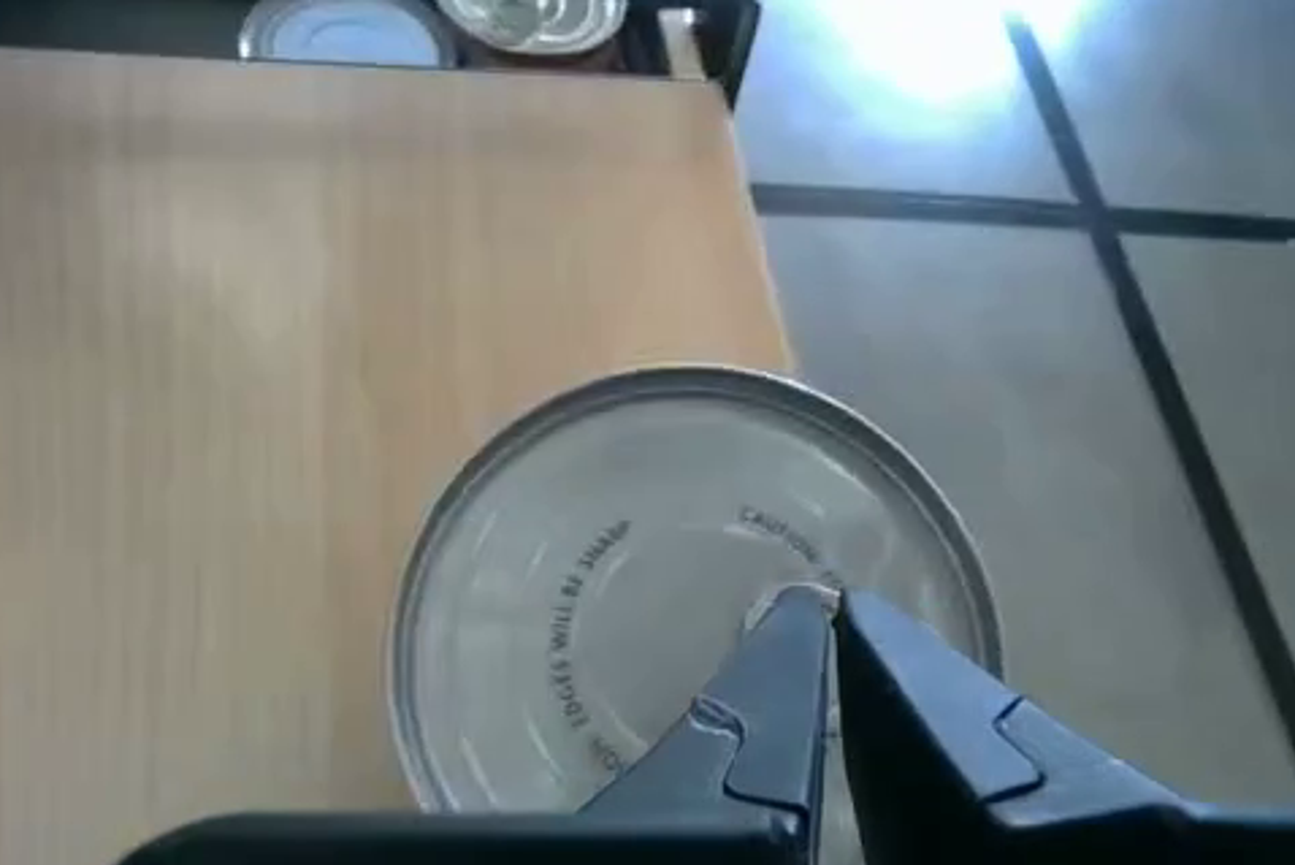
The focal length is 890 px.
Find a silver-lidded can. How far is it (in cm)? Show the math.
Position in the image: (692, 489)
Opposite edges: (391, 658), (930, 482)
Size in the image = √((930 − 391)² + (658 − 482)²) = 567 px
Real size ≈ 8.1 cm
Depth = focal length × real size / size in the image = 890 × 8.1 / 567 = 12.7 cm
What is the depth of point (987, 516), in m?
1.38
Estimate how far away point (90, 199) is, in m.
0.19
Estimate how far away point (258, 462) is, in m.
0.18
